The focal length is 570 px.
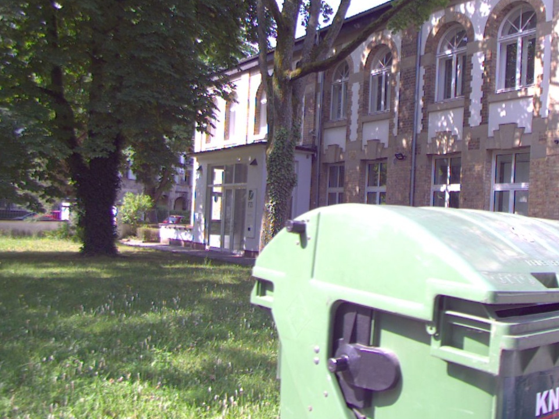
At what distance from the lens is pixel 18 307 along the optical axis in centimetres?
842

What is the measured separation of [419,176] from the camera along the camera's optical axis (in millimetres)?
16596

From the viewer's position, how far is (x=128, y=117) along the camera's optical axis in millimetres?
14367

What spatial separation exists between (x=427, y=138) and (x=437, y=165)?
86cm

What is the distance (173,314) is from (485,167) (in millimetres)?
9919

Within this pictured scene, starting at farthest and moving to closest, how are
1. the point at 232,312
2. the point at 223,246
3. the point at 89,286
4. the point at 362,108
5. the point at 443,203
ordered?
the point at 223,246
the point at 362,108
the point at 443,203
the point at 89,286
the point at 232,312

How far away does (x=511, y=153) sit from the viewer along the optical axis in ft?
45.8

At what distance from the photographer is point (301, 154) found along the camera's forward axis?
470 inches

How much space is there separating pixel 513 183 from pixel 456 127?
2.18 metres

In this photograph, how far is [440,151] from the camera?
634 inches

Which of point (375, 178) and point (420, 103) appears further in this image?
point (375, 178)

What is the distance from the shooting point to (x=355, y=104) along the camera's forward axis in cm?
1998

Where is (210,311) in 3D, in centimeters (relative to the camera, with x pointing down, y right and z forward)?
(134, -91, 796)

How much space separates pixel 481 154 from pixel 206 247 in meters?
13.1

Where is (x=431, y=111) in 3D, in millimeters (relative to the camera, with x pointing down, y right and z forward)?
(-2767, 4460, 16414)

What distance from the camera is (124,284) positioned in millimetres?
11398

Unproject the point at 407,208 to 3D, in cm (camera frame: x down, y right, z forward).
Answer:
(-3, 387, 1694)

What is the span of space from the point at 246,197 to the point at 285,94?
9145mm

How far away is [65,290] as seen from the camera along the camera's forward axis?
10.1 meters

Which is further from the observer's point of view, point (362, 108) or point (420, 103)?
point (362, 108)

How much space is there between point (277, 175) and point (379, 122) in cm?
390

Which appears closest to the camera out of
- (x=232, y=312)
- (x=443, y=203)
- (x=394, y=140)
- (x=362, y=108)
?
(x=232, y=312)

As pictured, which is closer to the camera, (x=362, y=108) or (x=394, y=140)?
(x=394, y=140)
